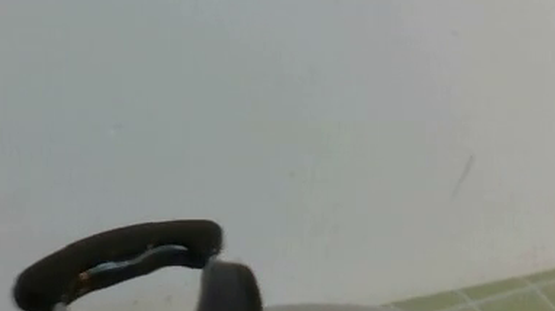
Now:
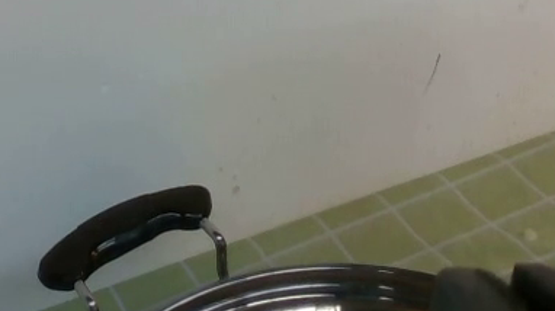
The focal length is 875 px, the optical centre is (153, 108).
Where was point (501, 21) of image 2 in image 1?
[538, 122]
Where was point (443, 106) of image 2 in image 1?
[470, 211]
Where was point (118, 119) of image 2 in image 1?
[119, 165]
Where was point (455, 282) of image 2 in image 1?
on the gripper
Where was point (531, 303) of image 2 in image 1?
on the gripper
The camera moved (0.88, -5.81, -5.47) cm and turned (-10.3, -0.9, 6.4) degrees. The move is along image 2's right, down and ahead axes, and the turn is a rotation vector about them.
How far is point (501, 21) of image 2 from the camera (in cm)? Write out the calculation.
Same point in image 1: (538, 122)
Lens distortion: small
Without the rotation = (538, 122) rotated by (10.3, 0.9, -6.4) degrees = (552, -82)
Disparity in y = -82 − 21 = -103 px
Pixels from centre = -82 − 108 = -190 px
Depth = (focal length × move down − pixels from centre × move ahead) ÷ disparity = (875 × (-5.81) − (-190) × (-5.47)) ÷ (-103) = (-5083.75 − 1039.3) ÷ (-103) = -6123.05 ÷ (-103) = 59.4 cm
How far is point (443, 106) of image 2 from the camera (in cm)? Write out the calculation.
Same point in image 1: (470, 211)
Lens distortion: small
Without the rotation = (470, 211) rotated by (10.3, 0.9, -6.4) degrees = (486, 17)
Disparity in y = 17 − 106 = -89 px
Pixels from centre = 17 − 108 = -91 px
Depth = (focal length × move down − pixels from centre × move ahead) ÷ disparity = (875 × (-5.81) − (-91) × (-5.47)) ÷ (-89) = (-5083.75 − 497.77) ÷ (-89) = -5581.52 ÷ (-89) = 62.7 cm
